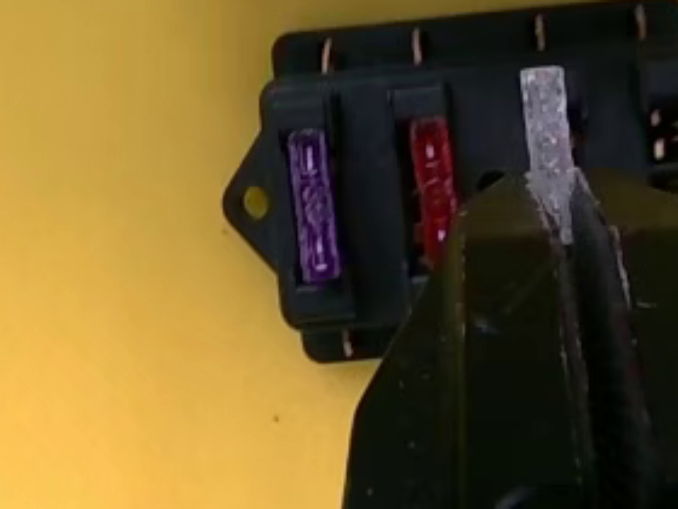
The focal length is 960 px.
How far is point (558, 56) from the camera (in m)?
0.140
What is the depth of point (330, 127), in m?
0.137
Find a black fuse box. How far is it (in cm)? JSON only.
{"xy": [388, 117], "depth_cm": 13.9}
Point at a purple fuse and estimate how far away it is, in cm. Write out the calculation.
Position in the image: (308, 141)
Opposite edges: (305, 129), (323, 283)
Size in the image = √((323 − 305)² + (283 − 129)²) = 155 px
True size ≈ 2.2 cm
Distance = focal length × true size ÷ size in the image = 960 × 2.2 ÷ 155 = 13.6 cm
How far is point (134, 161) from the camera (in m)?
0.154
